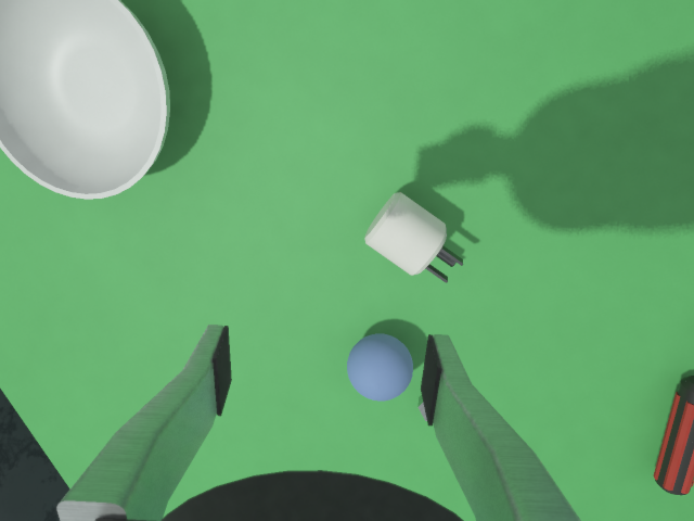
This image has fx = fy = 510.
**Question:** distance pixel (560, 88) and the charger located at (410, 237)
Tell me briefly.
**Answer:** Estimated: 0.103 m.

**Question:** Depth to the screwdriver located at (689, 426), please. Tell me briefly.
**Answer:** The screwdriver located at (689, 426) sits about 0.292 m away.

**Question:** If I'm looking through this camera, how far away is the bowl located at (71, 91)? Tell me briefly.
**Answer:** 0.293 m, roughly.

